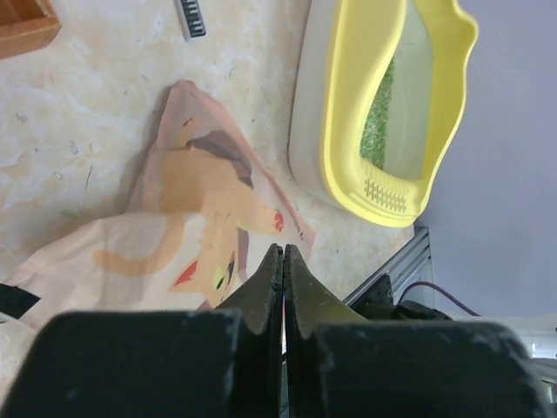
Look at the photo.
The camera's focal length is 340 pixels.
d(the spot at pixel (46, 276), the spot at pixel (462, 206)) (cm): 74.7
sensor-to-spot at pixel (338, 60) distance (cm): 37.9
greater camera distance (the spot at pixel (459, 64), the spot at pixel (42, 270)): spot at pixel (459, 64)
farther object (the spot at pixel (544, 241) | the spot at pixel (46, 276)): spot at pixel (544, 241)
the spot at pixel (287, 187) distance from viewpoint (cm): 45.1
